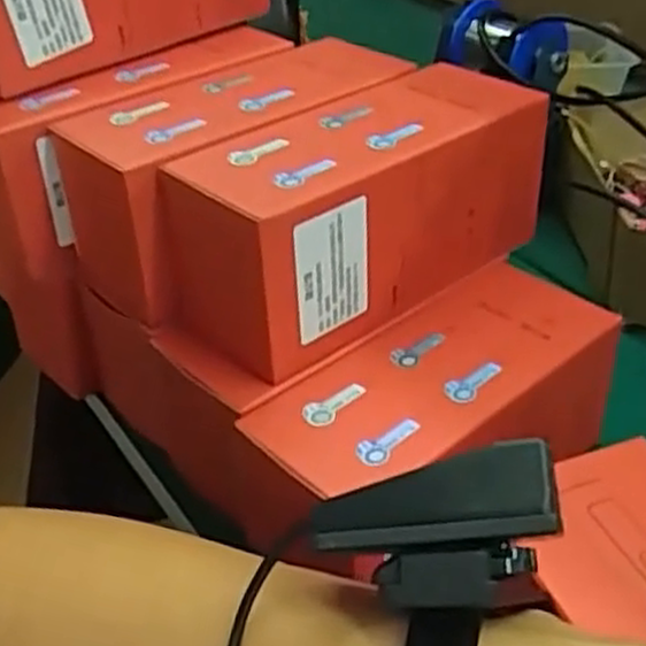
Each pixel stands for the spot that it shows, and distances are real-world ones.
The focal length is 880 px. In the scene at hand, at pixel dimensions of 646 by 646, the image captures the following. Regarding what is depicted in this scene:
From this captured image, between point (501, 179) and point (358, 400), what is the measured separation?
0.454ft

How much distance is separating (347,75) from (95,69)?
0.14 m

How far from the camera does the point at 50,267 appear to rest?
1.548ft

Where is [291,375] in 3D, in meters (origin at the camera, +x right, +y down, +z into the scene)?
(-0.014, 0.023, 0.395)

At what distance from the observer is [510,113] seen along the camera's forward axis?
42.9 cm

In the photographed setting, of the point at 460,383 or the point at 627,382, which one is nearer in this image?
the point at 460,383

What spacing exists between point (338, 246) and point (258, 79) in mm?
148

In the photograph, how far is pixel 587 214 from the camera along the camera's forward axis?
0.56m

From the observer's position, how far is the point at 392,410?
38.7cm

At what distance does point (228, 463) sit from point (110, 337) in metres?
0.11

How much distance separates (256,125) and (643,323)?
0.910ft

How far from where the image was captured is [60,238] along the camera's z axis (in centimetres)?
46.7

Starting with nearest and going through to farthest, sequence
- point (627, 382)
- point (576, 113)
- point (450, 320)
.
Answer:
point (450, 320)
point (627, 382)
point (576, 113)

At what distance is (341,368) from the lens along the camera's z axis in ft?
1.32

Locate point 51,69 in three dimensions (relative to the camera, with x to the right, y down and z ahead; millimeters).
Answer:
(-141, -131, 454)

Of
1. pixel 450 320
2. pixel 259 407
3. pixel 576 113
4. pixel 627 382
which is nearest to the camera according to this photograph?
pixel 259 407

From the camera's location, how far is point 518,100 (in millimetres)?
436

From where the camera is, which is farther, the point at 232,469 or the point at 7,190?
the point at 7,190

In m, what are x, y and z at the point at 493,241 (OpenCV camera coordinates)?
(0.089, -0.042, 0.458)

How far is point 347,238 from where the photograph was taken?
387 millimetres

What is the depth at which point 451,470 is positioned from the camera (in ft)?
0.83

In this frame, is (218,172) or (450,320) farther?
(450,320)

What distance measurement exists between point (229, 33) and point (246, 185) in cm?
18.4
